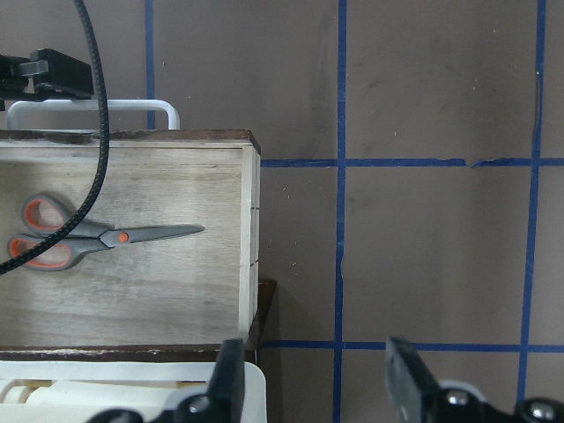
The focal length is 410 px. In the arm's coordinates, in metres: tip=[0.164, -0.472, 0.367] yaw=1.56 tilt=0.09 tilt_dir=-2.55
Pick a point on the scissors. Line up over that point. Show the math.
Scissors: pixel (44, 215)
Spot straight below the gripper: (311, 249)
Gap right in the picture ≈ -0.278 m
Gap up in the picture ≈ 0.052 m
Picture right, in the arm's axes = (cos(yaw), sin(yaw)) = (cos(1.56), sin(1.56)) = (0.011, 1.000)
Picture up, in the arm's axes = (-sin(yaw), cos(yaw)) = (-1.000, 0.011)
Move = gap right × picture right + gap up × picture up = -0.278 × (0.011, 1.000) + 0.052 × (-1.000, 0.011) = (-0.055, -0.277) m
New position = tip + move = (0.164, -0.472) + (-0.055, -0.277) = (0.109, -0.749) m
Length of the move = √((-0.055)² + (-0.277)²) = 0.282 m
Lined up before the move (within 0.02 m)? 0.282 ≥ 0.02, so no
